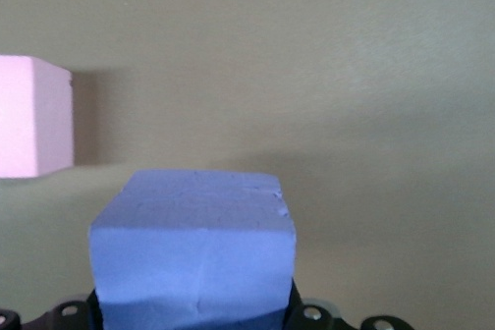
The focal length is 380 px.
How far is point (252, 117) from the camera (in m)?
0.26
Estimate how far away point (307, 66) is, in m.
0.26
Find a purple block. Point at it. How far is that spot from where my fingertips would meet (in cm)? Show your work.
Where the fingertips would meet: at (201, 288), depth ~ 16.4 cm
Purple block: at (192, 247), depth ~ 10.7 cm
Forward = object depth - fingertip depth = 10.7 - 16.4 = -5.7 cm
Right of the fingertips ~ 0.1 cm
Down from the fingertips ~ -3.3 cm
Straight-line distance = sqrt(forward**2 + right**2 + down**2) = sqrt((-5.7)**2 + 0.1**2 + (-3.3)**2) = 6.6 cm
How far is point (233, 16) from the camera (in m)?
0.26
